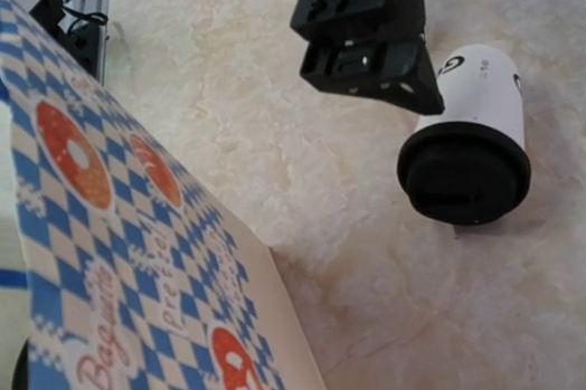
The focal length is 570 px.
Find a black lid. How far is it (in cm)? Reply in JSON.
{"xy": [463, 173], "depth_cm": 35.3}
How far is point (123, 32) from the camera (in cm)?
65.8
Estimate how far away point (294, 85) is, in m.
0.53
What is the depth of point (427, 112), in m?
0.34
